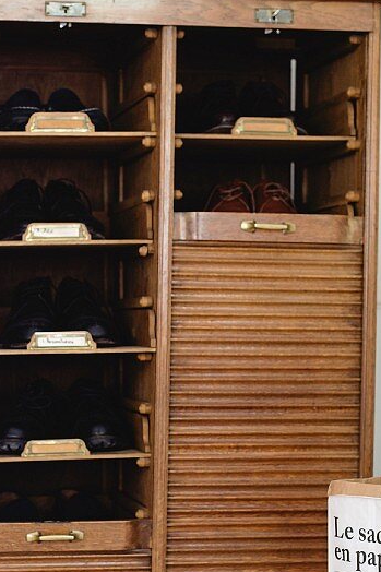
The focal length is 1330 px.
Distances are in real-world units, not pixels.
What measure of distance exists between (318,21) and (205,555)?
1.28 m

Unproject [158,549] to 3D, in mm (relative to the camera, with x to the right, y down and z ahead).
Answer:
(-73, 610, 3044)

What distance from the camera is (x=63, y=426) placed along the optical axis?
10.8 ft

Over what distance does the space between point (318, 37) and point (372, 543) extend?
1283 millimetres

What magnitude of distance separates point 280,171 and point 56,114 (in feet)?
2.52

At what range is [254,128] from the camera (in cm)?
317

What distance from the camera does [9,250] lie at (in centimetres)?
339

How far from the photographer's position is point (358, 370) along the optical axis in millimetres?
3159

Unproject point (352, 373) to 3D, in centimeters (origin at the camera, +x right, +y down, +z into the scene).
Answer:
(39, 21, 316)

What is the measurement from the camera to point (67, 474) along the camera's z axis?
355cm

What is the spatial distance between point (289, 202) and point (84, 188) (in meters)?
0.61

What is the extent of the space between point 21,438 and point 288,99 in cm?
121

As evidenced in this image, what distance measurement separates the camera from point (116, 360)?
11.7ft

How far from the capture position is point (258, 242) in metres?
3.11

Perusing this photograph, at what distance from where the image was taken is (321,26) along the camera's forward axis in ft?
10.3

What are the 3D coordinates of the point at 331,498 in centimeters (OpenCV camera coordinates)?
(31, 47, 291)

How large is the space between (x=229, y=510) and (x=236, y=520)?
3 cm

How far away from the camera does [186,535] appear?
3.07 metres
